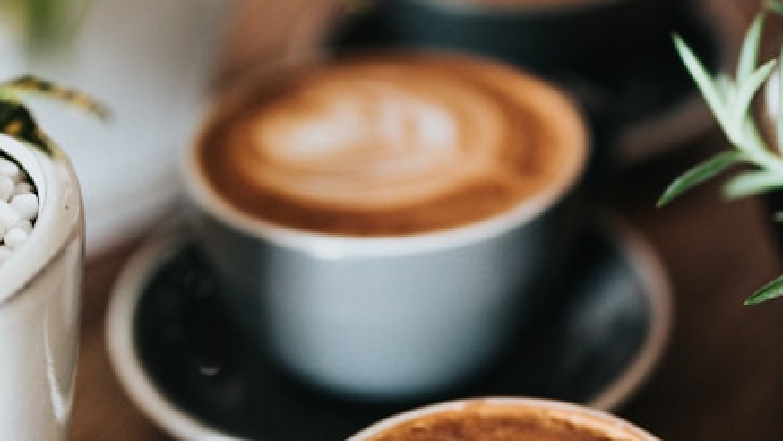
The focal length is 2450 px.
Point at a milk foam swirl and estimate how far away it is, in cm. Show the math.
Pixel: (393, 146)
Endpoints: (199, 153), (586, 135)
Size in pixels = sqrt((586 - 199)**2 + (153 - 135)**2) = 387 px
Physical size ~ 10.3 cm
Depth = focal length * physical size / size in pixels = 2450 * 10.3 / 387 = 65.2 cm
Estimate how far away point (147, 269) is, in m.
0.676
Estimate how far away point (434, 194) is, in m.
0.631
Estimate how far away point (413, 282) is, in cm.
61.0
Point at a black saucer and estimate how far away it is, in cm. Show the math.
Pixel: (310, 423)
Endpoints: (117, 375), (665, 327)
Size in pixels = sqrt((665 - 117)**2 + (375 - 327)**2) = 550 px
Physical size ~ 14.6 cm
Depth = focal length * physical size / size in pixels = 2450 * 14.6 / 550 = 65.0 cm
